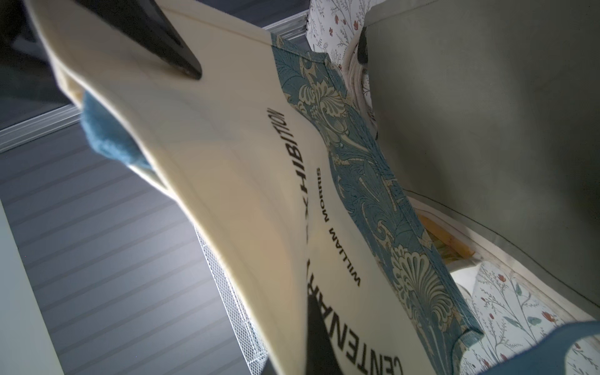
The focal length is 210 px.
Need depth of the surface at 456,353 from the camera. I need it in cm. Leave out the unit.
18.0

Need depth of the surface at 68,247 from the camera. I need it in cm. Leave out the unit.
56.0

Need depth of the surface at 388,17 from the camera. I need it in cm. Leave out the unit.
22.4

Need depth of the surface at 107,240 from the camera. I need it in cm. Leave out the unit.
56.8

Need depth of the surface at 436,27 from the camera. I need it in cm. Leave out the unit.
18.8

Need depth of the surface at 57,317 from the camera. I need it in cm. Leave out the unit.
54.3

